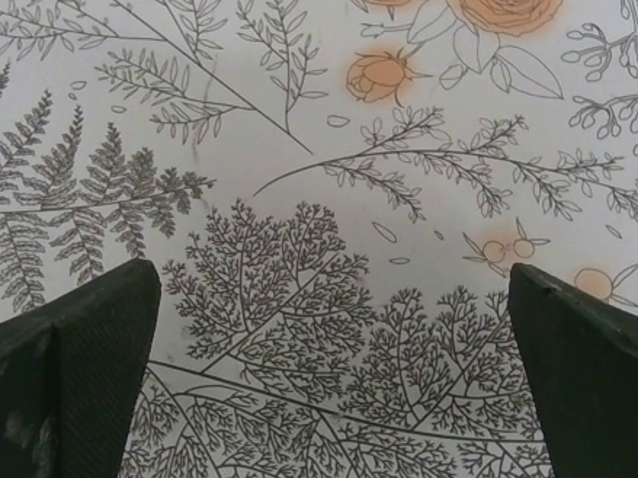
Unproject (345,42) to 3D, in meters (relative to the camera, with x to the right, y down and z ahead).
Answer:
(0.009, -0.066, 0.187)

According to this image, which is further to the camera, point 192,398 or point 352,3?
point 352,3

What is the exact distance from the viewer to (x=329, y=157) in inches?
7.06

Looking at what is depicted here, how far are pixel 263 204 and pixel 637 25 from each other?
5.46 inches

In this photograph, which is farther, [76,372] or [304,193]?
[304,193]

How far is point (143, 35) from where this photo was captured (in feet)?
0.625

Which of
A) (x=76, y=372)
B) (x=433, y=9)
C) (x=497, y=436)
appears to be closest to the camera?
(x=76, y=372)

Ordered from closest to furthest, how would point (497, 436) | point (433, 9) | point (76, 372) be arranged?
point (76, 372), point (497, 436), point (433, 9)

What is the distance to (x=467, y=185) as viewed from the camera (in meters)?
0.176

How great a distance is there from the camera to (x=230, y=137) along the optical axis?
182 millimetres

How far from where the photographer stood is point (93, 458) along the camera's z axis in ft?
0.373

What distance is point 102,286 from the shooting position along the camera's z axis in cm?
12.2

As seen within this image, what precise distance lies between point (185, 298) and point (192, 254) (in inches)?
0.52

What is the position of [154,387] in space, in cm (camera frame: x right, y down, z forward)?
(-4.7, 4.3, 16.8)

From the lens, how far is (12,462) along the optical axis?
8.5 cm

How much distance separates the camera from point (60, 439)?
0.327 ft

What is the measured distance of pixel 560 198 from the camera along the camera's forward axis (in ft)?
0.571

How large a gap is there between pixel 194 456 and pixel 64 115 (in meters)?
0.115

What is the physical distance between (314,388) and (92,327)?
0.244 feet

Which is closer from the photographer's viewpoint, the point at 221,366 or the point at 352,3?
the point at 221,366

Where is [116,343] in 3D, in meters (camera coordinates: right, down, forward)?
(-0.043, 0.022, 0.123)

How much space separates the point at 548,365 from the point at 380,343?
56 mm

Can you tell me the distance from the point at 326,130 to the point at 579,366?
0.106 meters
